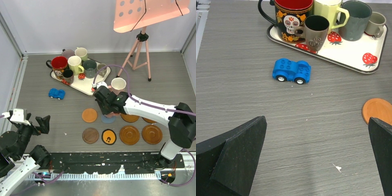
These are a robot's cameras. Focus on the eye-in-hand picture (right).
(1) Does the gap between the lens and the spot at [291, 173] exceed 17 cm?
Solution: Yes.
